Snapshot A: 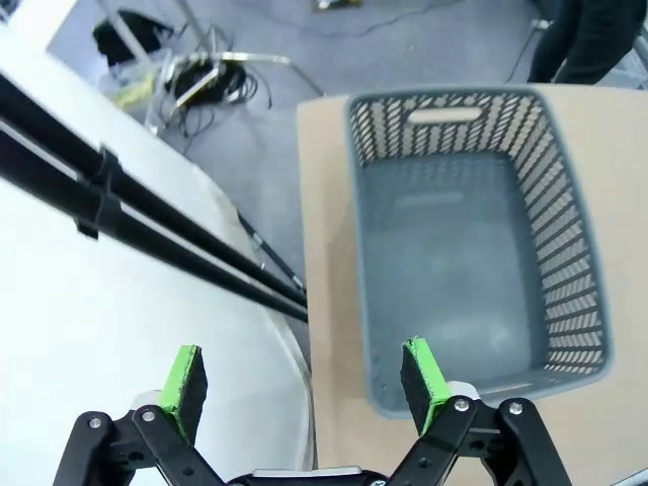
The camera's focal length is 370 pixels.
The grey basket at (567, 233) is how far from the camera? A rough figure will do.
32 cm

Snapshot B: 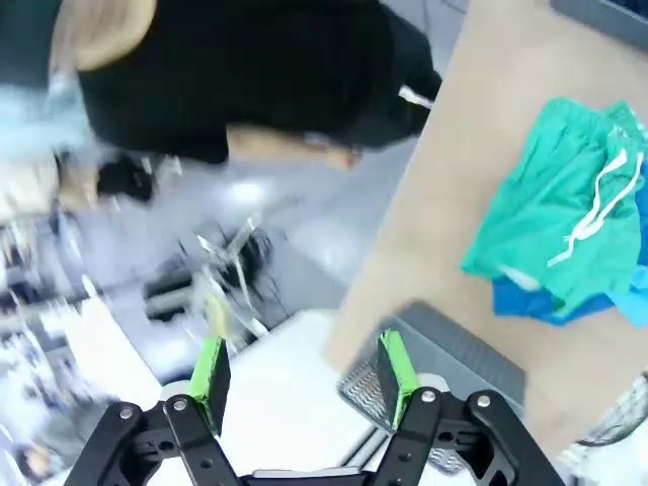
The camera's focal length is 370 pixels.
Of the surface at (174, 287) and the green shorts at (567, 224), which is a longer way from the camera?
the surface at (174, 287)

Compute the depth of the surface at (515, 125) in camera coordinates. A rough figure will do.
52 cm

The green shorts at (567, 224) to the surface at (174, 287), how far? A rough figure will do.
248 cm

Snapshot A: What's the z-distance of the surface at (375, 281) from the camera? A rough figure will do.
41 cm

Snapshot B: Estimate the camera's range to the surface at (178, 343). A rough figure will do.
268 cm

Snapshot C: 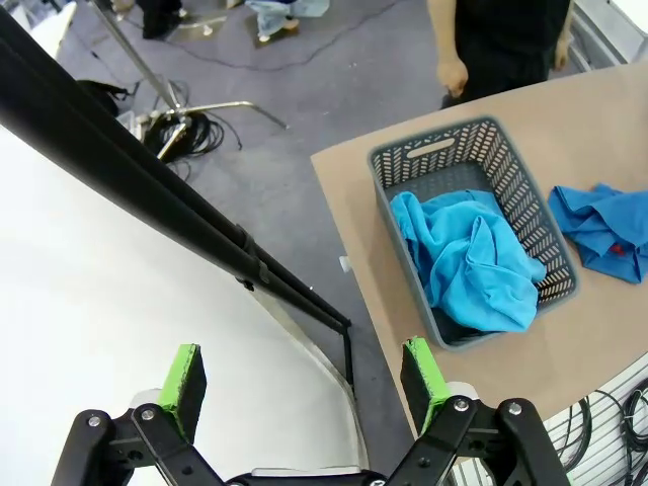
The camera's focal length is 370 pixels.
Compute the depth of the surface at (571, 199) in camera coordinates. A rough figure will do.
55 cm

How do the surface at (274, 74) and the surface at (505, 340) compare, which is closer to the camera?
the surface at (505, 340)

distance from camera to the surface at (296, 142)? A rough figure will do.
172 cm

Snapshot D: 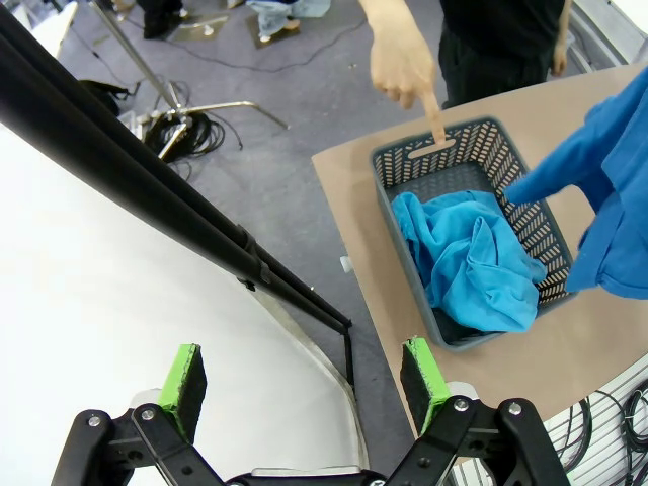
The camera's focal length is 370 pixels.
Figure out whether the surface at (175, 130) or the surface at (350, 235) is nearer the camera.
the surface at (350, 235)

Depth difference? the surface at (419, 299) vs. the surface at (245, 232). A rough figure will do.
12 cm

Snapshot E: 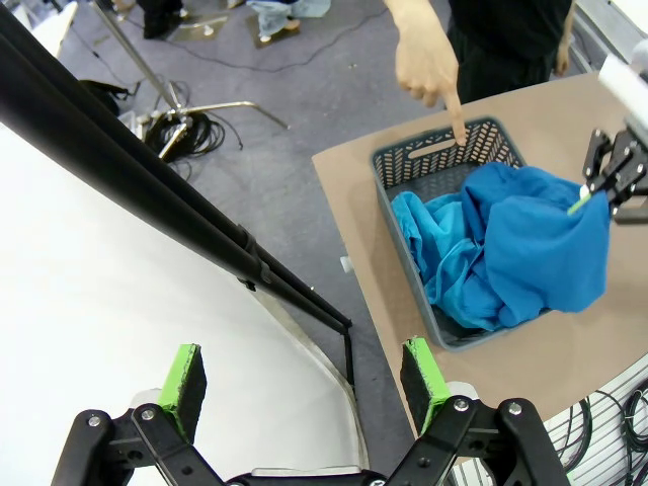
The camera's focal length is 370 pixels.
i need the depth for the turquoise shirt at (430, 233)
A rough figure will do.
50 cm

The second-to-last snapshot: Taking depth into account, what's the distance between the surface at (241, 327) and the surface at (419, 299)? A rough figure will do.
63 cm

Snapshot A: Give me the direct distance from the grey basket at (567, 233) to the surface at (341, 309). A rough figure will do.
26 cm

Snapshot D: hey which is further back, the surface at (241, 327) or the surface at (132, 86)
the surface at (132, 86)

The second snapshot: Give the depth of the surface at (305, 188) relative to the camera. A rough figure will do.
186 cm

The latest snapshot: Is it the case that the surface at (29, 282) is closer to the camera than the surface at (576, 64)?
yes

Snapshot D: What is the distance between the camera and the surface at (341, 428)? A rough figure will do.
107 cm

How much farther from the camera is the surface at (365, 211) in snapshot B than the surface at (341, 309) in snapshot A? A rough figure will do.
128 cm

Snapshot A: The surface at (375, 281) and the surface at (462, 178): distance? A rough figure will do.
17 cm

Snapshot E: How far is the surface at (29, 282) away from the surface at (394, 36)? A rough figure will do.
210 cm

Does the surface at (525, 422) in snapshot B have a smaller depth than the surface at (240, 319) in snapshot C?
yes

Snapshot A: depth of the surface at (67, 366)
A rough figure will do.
36 cm

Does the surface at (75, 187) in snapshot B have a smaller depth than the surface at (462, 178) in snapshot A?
no

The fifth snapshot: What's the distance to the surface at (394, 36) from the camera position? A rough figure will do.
187 cm

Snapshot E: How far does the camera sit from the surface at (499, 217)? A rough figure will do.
39 cm

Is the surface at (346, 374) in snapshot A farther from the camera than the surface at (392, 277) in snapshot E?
no

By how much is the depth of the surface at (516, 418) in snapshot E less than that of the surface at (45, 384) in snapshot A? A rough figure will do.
22 cm

